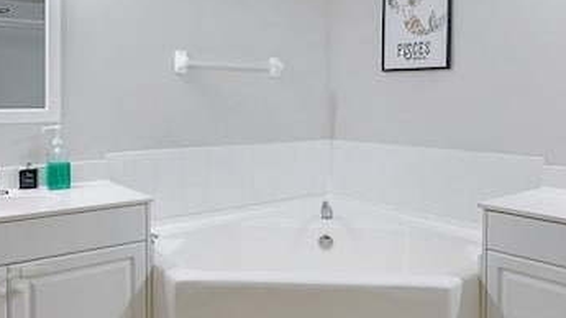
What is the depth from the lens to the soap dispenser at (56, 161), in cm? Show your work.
Opposite edges: (57, 124), (58, 190)
Physical span across the line of sight ≈ 27.6 cm
Span in the image = √((58 − 57)² + (190 − 124)²) = 66 px
Focal length ≈ 520 px
Depth = focal length × physical span ÷ span in the image = 520 × 27.6 ÷ 66 = 217.5 cm
